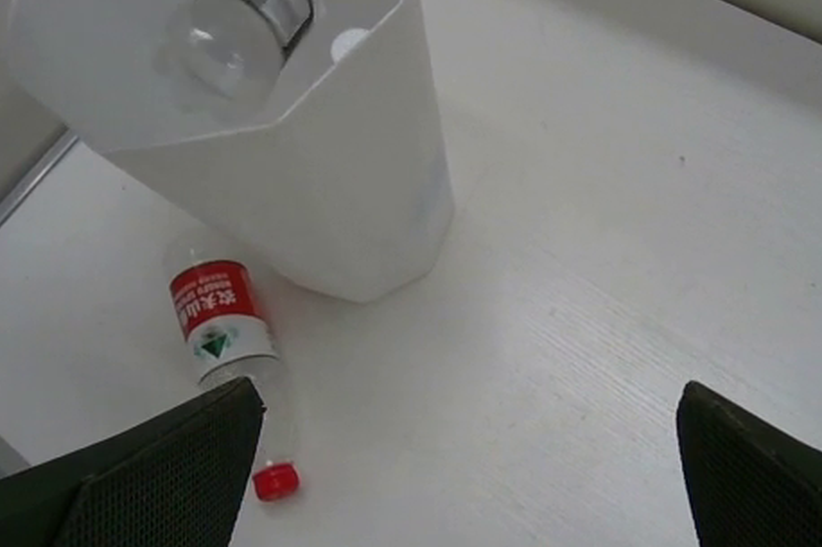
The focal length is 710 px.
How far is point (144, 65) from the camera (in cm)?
44.6
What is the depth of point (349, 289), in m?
0.557
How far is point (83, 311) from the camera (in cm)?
62.7
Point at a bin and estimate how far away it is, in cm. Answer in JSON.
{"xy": [363, 180], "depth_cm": 41.2}
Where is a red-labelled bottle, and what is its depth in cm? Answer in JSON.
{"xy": [219, 323], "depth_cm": 53.8}
